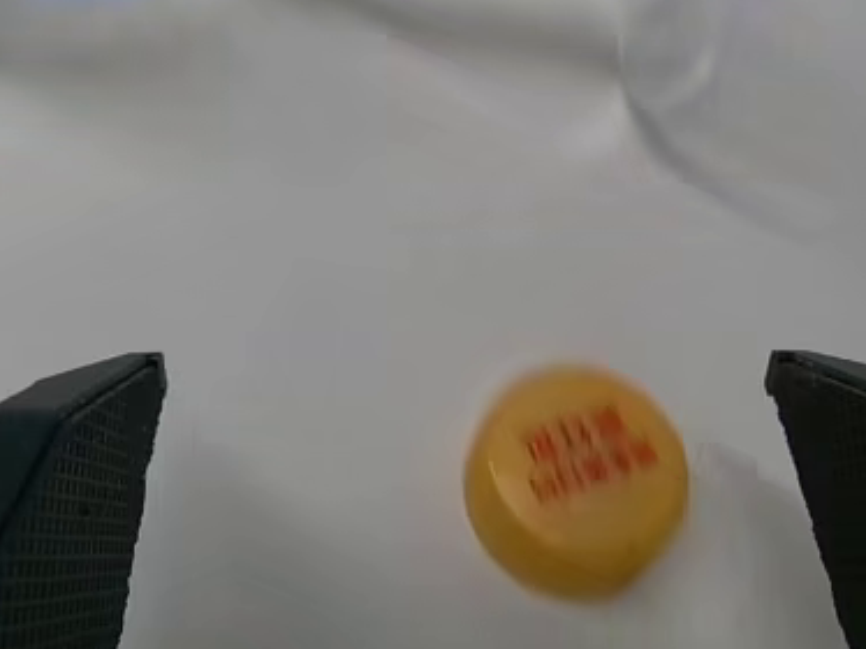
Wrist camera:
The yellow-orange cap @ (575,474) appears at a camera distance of 11.1 cm.
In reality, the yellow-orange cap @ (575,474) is 2.6 cm wide.
